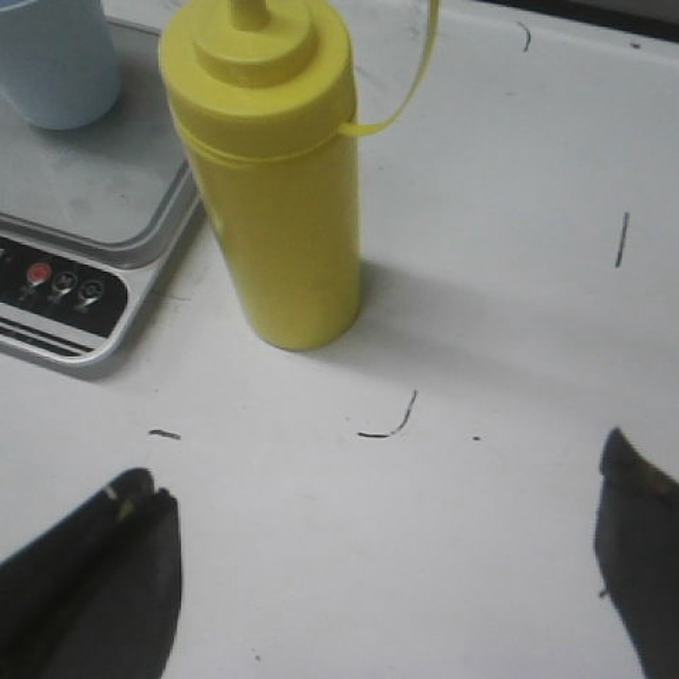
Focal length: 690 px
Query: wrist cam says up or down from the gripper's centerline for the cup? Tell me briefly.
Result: In the picture, up.
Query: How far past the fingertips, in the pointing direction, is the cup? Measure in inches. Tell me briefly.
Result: 9.2 inches or so.
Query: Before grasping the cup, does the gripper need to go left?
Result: Yes.
